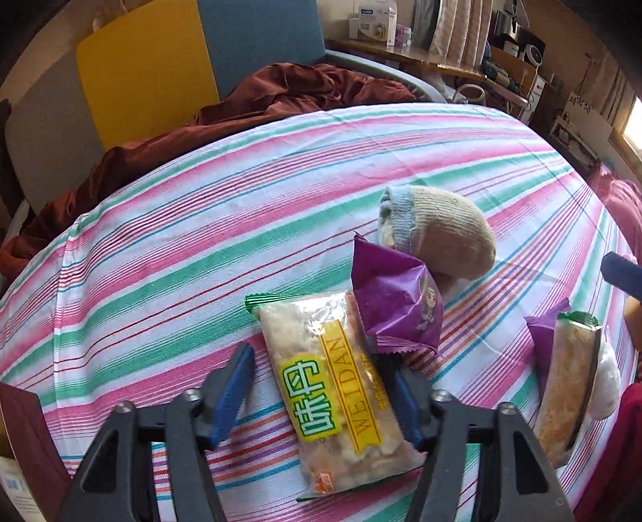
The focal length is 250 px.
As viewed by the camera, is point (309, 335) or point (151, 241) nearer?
point (309, 335)

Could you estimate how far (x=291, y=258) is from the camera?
151 mm

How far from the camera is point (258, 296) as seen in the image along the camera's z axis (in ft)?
0.437

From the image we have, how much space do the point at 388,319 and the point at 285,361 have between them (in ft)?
0.155

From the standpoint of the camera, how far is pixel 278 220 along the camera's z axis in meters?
0.167

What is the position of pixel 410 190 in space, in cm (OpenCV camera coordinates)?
(5.6, -5.3, 13.1)

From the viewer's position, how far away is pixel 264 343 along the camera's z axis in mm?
125

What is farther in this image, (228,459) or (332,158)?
(332,158)

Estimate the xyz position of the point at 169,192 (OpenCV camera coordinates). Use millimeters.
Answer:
(-132, -80, 186)

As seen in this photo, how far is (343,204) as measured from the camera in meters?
0.175

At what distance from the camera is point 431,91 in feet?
1.285

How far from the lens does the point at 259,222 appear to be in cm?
16.6

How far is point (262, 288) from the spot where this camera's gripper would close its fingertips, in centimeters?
4.4

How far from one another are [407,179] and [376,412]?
0.606 ft

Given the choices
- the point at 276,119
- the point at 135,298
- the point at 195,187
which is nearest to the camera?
the point at 135,298

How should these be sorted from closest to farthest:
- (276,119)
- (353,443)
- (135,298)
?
(353,443) < (135,298) < (276,119)

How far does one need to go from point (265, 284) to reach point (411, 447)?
0.116 meters

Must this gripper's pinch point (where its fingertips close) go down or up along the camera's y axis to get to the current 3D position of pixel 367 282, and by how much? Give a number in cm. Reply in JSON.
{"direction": "up", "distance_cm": 3.4}

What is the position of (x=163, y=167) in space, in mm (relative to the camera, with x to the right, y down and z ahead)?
(-165, -123, 209)

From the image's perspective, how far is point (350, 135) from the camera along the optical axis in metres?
0.226

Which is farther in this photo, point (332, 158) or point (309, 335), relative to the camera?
point (332, 158)

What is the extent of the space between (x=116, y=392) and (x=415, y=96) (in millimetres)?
676

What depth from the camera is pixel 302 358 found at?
101 mm

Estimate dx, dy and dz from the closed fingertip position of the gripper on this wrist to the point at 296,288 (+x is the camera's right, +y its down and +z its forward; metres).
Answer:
(-0.011, -0.031, 0.012)

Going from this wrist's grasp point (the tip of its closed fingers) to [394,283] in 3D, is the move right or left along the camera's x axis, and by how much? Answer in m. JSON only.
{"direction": "right", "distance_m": 0.033}

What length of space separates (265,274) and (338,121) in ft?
0.697

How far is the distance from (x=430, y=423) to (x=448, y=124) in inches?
14.63
